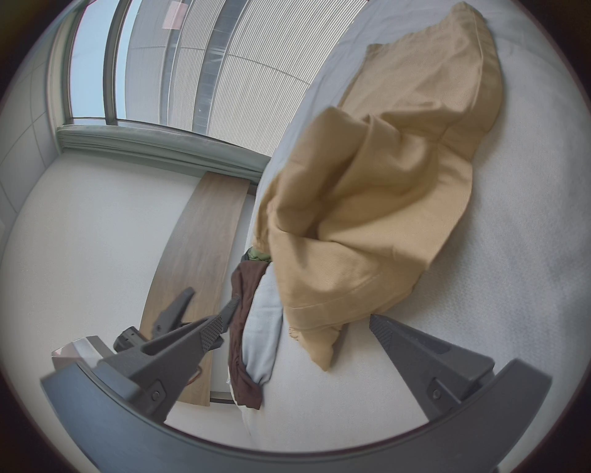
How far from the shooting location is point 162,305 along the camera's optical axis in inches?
24.43

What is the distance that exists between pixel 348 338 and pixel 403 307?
5.8 cm

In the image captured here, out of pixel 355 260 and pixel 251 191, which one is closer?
pixel 355 260

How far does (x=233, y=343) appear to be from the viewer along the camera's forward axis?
34.1 cm

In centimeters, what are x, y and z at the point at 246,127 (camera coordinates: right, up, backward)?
(-35.5, 80.3, -100.7)

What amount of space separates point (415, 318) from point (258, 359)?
31.3 centimetres

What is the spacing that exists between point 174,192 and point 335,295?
1365mm

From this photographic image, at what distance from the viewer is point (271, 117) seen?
3.153 ft

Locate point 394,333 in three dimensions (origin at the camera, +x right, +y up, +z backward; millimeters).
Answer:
(49, -47, -63)

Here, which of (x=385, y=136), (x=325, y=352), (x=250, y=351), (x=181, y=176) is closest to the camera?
(x=385, y=136)

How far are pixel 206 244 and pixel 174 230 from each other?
230 mm

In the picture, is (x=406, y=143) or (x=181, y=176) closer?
(x=406, y=143)

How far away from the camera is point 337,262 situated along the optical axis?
0.09m

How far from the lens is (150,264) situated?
0.71 m

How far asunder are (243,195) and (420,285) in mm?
1286

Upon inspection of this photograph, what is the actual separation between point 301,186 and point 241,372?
1.303 feet

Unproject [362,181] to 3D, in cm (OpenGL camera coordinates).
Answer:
(4.1, 3.4, -8.9)

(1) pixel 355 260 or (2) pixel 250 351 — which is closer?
(1) pixel 355 260

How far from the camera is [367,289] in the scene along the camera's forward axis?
0.08m

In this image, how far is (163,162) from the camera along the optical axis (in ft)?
3.31

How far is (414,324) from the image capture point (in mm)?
76

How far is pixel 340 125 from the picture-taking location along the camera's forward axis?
0.244 feet

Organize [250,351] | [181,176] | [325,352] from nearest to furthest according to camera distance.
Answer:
[325,352] → [250,351] → [181,176]
